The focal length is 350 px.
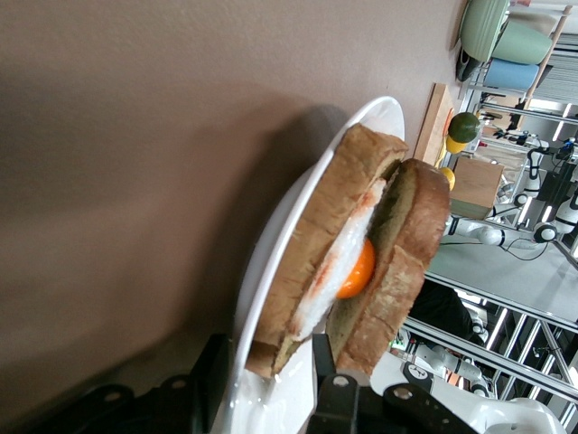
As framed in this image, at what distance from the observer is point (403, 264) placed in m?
0.150

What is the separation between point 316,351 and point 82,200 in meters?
0.101

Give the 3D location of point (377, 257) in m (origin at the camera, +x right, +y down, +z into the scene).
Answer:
(0.042, 0.018, 0.171)

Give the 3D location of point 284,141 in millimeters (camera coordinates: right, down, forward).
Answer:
(-4, -38, 168)

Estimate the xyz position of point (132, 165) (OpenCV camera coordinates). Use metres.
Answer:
(-0.044, -0.015, 0.096)

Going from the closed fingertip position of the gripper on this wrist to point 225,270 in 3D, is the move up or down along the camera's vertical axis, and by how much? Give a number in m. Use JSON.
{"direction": "up", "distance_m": 0.040}

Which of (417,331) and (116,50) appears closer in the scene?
(116,50)

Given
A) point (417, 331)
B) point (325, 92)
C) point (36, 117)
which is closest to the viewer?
point (36, 117)

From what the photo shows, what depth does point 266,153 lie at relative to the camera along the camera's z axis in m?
0.158

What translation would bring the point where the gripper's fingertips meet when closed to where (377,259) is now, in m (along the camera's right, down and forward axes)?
(0.052, -0.044, 0.005)

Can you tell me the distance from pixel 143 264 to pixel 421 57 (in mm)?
389

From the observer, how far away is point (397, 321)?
15.2cm

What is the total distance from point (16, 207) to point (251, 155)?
88mm

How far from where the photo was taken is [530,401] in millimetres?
657

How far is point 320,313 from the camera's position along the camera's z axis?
0.156 m

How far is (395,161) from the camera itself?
178mm

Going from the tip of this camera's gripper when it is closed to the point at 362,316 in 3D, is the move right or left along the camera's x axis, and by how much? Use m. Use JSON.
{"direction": "right", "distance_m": 0.042}

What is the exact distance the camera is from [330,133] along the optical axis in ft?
0.712

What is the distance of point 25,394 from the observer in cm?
8.9

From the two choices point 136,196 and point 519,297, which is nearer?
point 136,196

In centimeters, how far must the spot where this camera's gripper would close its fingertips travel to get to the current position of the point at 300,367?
9.4

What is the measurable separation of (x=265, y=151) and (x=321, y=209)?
4.6cm

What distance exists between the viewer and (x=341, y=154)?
0.407 ft

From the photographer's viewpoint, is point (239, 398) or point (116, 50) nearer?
point (116, 50)

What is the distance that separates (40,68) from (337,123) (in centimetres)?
17.6

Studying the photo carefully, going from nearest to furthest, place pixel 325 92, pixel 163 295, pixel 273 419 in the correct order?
pixel 163 295 → pixel 325 92 → pixel 273 419
